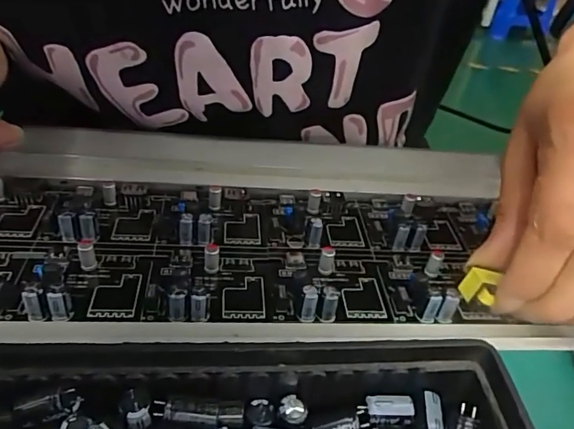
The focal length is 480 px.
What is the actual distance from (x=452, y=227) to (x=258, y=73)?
132mm

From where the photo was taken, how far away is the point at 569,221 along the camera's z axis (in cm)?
17.0

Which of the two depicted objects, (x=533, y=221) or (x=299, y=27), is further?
(x=299, y=27)

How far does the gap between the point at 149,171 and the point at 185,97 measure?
0.047 metres

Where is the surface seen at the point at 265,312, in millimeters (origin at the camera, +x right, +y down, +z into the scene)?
(-9, 41, 197)

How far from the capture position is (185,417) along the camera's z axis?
116mm

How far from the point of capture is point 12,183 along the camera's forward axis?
0.771 feet

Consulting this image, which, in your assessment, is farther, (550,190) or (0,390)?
(550,190)

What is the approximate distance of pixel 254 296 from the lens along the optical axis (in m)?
0.204

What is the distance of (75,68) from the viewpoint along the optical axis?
0.835ft

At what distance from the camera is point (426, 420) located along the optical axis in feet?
0.428

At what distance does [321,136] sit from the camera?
309 millimetres

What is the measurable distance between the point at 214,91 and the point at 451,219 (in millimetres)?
149

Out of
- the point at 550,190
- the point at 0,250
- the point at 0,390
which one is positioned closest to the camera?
the point at 0,390

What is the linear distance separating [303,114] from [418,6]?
0.082 metres

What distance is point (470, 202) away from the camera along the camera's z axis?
27.4 centimetres

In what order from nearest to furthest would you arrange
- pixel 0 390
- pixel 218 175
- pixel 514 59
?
pixel 0 390, pixel 218 175, pixel 514 59

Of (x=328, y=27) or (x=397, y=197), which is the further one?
(x=397, y=197)

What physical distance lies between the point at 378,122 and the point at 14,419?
0.795 feet

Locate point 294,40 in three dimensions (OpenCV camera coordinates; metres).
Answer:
(0.004, -0.086, 0.240)

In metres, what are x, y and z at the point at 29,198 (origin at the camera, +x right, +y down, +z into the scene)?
(-0.127, -0.008, 0.237)

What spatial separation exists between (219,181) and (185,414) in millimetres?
160

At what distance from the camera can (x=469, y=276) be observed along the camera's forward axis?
209 mm
